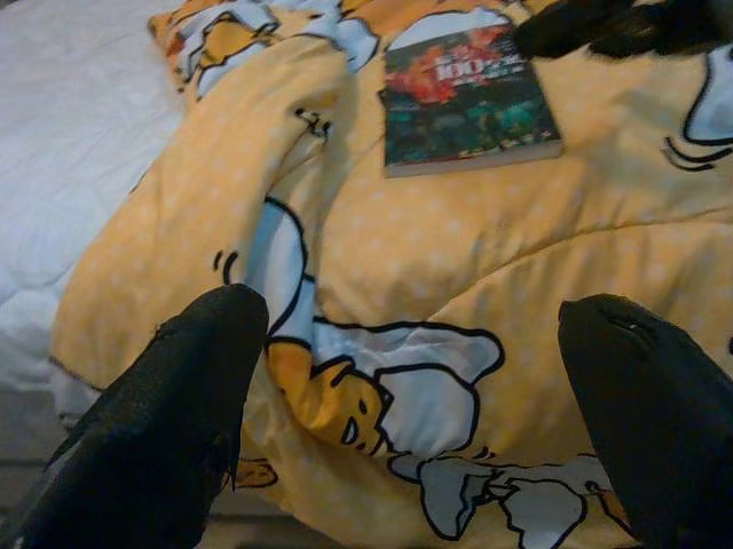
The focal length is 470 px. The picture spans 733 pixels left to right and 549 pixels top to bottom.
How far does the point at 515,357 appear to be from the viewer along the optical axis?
0.347 meters

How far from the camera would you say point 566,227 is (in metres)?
0.332

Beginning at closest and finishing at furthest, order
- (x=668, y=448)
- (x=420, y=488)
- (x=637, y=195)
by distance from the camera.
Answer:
(x=668, y=448) < (x=637, y=195) < (x=420, y=488)

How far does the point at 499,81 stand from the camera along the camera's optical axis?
428 mm

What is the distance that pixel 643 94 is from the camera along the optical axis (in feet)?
1.218

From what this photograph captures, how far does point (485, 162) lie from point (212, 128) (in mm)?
231

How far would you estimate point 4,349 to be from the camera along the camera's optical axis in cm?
43.9

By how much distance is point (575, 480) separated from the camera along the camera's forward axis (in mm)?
513

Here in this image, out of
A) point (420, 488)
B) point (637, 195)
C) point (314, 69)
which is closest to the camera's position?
point (637, 195)

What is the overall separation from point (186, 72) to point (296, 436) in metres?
0.414

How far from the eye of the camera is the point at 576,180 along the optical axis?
34.1cm

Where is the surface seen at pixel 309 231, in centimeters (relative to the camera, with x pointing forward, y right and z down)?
(36.3, -5.0, -3.5)

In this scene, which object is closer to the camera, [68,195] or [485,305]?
[485,305]

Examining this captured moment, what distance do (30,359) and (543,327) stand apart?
0.459m

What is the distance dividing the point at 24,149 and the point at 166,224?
0.387 m

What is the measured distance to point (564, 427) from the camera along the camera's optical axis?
36.8cm

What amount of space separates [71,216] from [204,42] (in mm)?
233

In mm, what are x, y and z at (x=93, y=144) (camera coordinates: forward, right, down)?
(563, -340, -160)

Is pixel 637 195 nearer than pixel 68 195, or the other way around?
pixel 637 195

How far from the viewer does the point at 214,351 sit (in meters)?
0.076

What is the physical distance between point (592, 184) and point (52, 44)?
1061mm

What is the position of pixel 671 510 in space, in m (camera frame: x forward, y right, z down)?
(0.066, 0.042, 0.033)

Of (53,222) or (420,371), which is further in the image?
(53,222)
